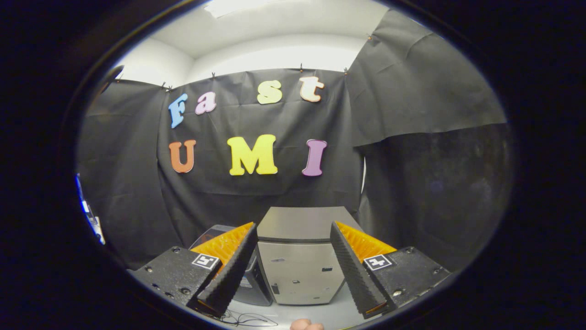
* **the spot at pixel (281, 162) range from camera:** 67.9 cm
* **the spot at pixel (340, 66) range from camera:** 64.2 cm
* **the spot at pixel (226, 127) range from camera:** 65.2 cm
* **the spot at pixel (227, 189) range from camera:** 67.7 cm
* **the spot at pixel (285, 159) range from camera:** 67.9 cm
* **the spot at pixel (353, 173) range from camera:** 70.2 cm
